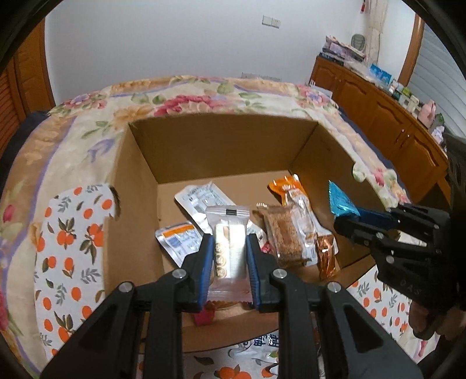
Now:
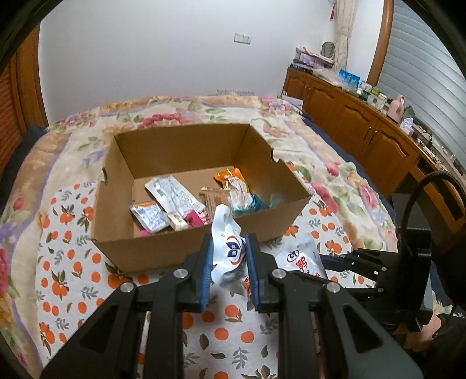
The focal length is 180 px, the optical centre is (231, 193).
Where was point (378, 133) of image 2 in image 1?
[410, 137]
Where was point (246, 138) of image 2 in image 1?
[312, 139]
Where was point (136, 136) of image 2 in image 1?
[161, 126]
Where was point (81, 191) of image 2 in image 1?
[84, 198]
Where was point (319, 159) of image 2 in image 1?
[365, 164]
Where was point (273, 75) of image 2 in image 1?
[302, 62]
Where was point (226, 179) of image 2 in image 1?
[286, 192]
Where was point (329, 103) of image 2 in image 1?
[361, 98]
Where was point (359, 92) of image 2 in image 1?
[391, 90]
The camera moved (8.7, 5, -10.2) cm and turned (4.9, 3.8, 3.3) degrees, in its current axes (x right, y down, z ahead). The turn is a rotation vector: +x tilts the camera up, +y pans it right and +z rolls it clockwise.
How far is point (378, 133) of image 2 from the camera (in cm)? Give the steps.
Match in image 1: (410, 137)
Lens distortion: too large to triangulate
Estimated depth: about 89.5 cm
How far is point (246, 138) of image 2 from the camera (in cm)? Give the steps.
Match in image 1: (312, 139)
Lens distortion: too large to triangulate
Estimated depth: about 40.9 cm
